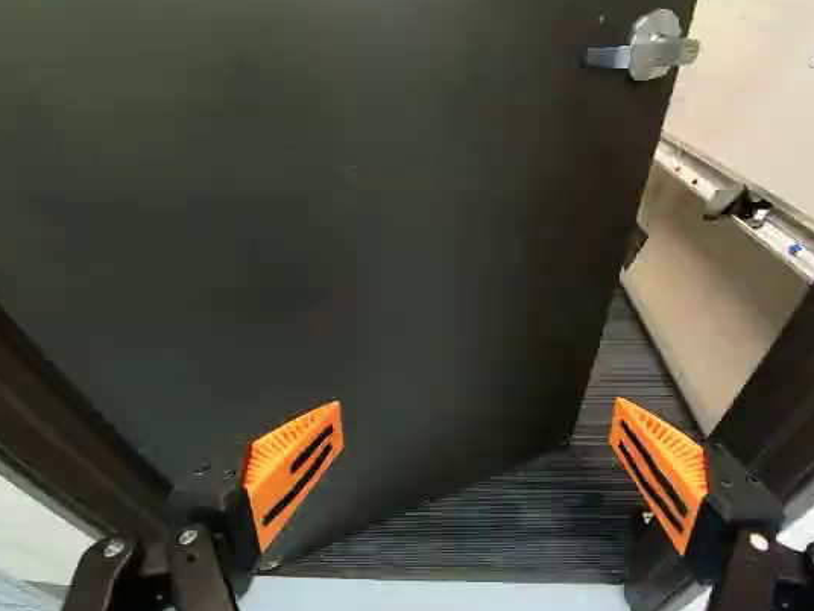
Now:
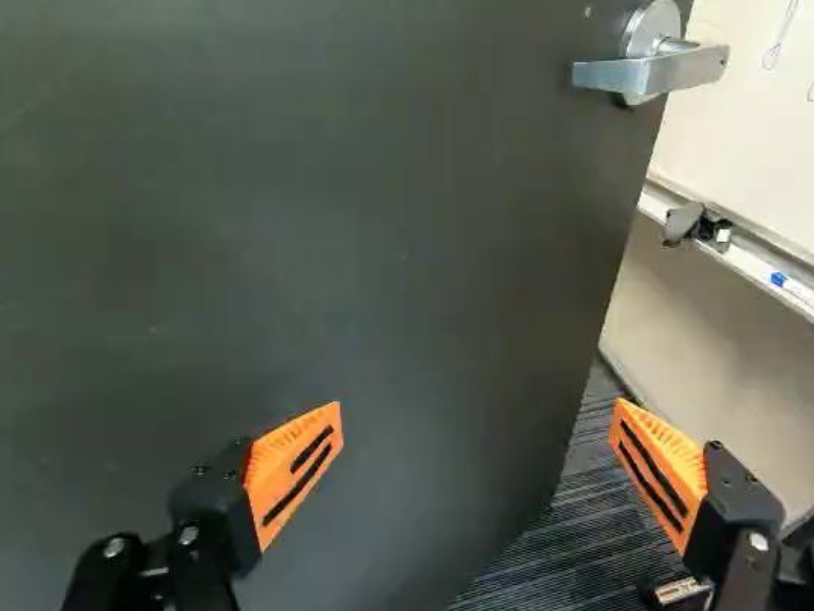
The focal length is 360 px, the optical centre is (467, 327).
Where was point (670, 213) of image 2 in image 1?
[717, 193]
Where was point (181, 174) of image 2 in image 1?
[375, 90]
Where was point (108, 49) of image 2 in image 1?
[361, 33]
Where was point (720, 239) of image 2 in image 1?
[757, 217]
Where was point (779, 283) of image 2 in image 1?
[794, 253]
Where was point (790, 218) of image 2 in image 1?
[813, 197]
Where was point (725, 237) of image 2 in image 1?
[761, 216]
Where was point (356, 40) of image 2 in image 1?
[458, 34]
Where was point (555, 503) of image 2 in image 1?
[571, 442]
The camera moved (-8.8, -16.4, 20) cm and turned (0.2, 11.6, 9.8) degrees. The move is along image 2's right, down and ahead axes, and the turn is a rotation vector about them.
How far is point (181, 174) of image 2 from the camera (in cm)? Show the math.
In image 1: (375, 90)
Lens distortion: small
Without the rotation = (375, 90) rotated by (-0.2, -11.6, -9.8) degrees = (249, 98)
Parallax in y = 98 - 174 = -76 px
Pixels from centre = 98 - 327 = -229 px
Depth = (focal length * move down - pixels from centre * move ahead) / parallax = (360 * (-16.4) - (-229) * 20) / (-76) = (-5904 - (-4580)) / (-76) = -1324 / (-76) = 17.4 cm
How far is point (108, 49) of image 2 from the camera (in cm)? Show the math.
In image 1: (361, 33)
Lens distortion: too large to triangulate
Estimated depth ~ 14.0 cm
